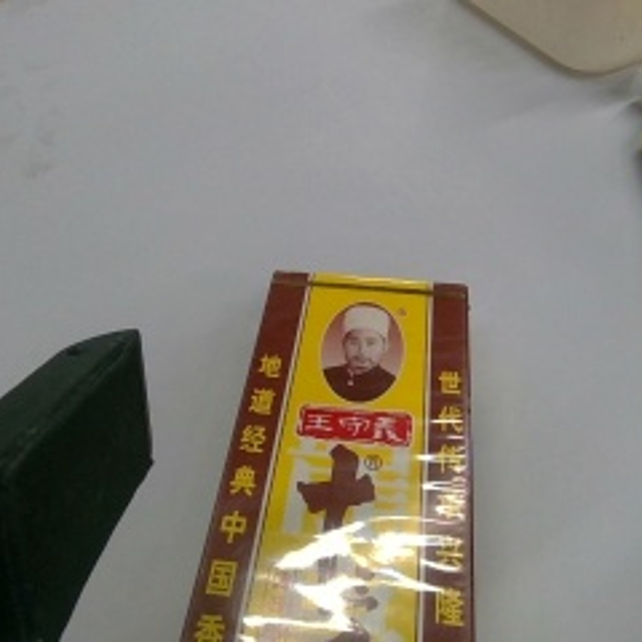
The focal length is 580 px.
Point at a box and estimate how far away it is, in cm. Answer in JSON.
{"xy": [335, 565], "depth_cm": 12.4}
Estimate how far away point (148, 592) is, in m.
0.143
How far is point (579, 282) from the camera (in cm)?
20.4
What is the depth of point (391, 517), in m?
0.130
